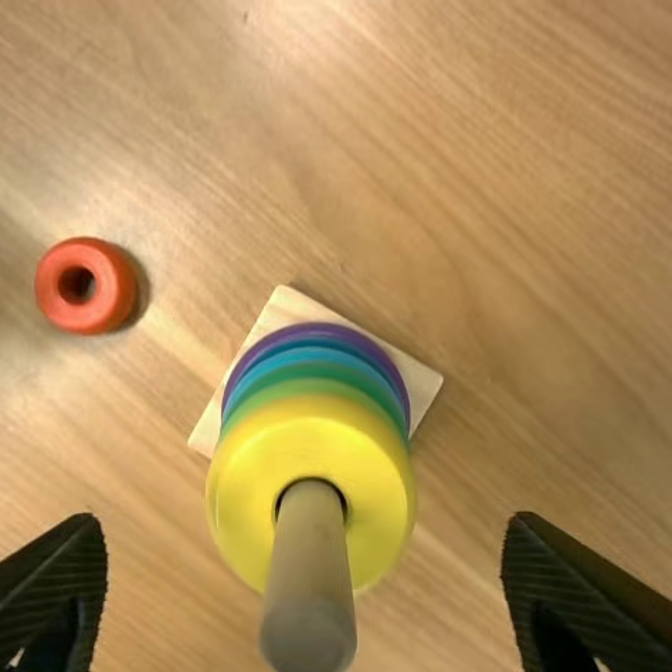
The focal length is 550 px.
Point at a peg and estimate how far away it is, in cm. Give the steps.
Pixel: (312, 581)
Edges: (268, 579), (349, 579)
Size in the image = 349 − 268 = 81 px
Physical size ≈ 1.5 cm
Distance from the camera = focal length × physical size / size in the image = 550 × 1.5 / 81 = 10.2 cm
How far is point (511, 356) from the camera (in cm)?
25.7
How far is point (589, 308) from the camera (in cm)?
25.5
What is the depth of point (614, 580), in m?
0.067
